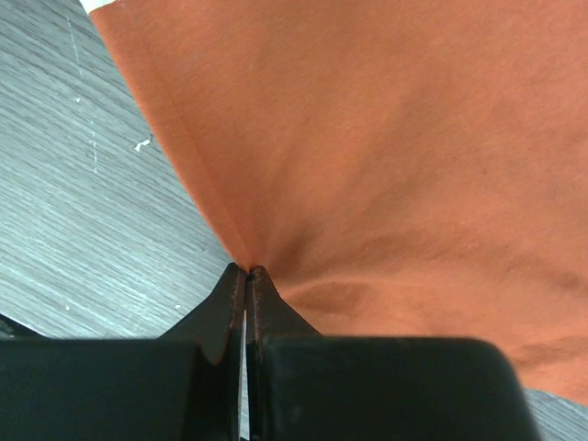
(1) Out of the point at (99, 331) and the point at (152, 53), which one is the farther away?
Solution: the point at (99, 331)
(2) Identify the one closer to the camera: the point at (216, 49) or the point at (486, 239).
Solution: the point at (216, 49)
(3) If I'm looking through this camera, how far away is the point at (252, 72)?
Solution: 122 mm
(4) distance from camera to the point at (502, 149)?
Solution: 136 mm
(5) What's the depth to the point at (132, 238)?
Solution: 154 mm
